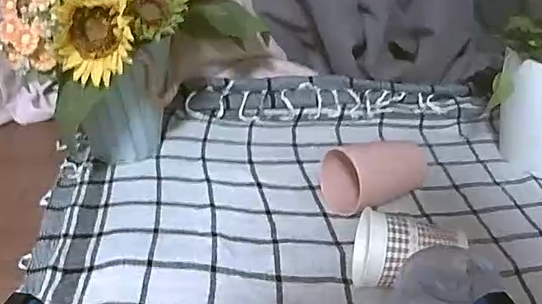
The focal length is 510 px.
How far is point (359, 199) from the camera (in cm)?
52.8
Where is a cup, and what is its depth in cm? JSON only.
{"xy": [367, 172], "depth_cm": 50.4}
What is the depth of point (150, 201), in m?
0.56
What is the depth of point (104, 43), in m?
0.49
